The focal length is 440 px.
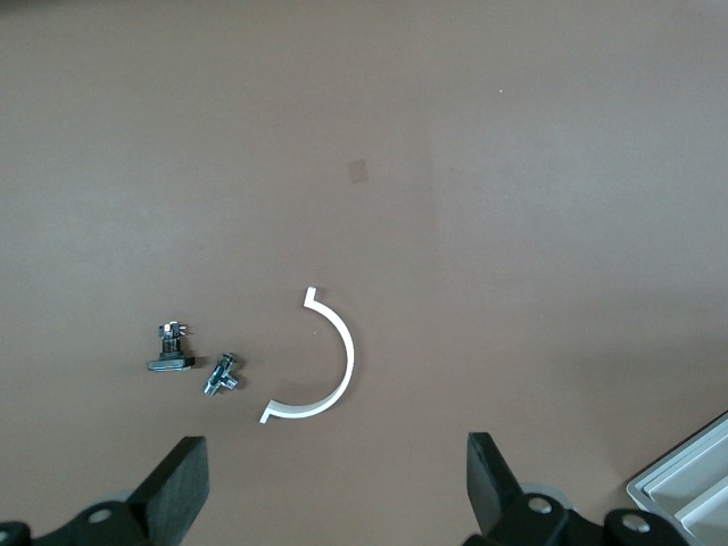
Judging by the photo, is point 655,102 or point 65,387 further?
point 65,387

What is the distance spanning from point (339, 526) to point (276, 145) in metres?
0.54

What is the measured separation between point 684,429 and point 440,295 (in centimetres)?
38.2

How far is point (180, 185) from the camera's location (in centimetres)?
59.9

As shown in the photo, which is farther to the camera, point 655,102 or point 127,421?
point 127,421

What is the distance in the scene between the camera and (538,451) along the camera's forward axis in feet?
1.99

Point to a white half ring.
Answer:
(349, 356)

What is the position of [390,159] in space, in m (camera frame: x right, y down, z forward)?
(0.031, -0.158, 0.590)

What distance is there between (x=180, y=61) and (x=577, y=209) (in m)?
0.57

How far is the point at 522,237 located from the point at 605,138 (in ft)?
0.56

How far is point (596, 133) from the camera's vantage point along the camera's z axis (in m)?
0.58

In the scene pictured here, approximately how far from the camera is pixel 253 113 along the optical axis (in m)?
0.59

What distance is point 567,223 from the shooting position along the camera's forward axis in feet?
1.93

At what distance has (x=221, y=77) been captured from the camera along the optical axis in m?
0.59

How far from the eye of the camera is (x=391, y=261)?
1.959 ft

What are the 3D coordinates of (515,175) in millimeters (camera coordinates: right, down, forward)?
(198, -136, 587)

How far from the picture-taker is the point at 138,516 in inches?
4.33
